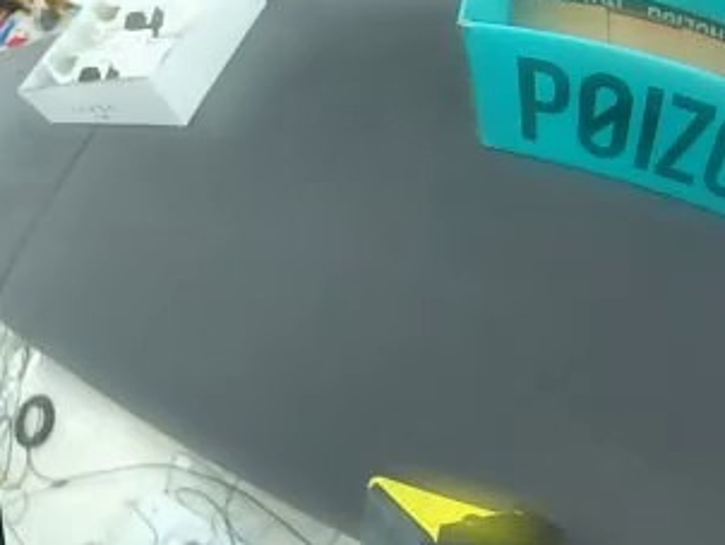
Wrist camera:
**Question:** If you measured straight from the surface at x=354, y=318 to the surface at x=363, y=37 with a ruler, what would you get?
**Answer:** Around 41.0 centimeters

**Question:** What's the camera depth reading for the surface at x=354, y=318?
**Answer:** Around 47.6 centimeters

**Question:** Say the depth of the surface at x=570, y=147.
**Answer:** Around 46.4 centimeters

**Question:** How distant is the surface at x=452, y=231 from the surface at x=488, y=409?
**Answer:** Around 17.2 centimeters

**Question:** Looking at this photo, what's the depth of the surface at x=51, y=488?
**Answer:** Around 127.5 centimeters

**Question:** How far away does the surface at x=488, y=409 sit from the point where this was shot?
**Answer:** Around 40.9 centimeters

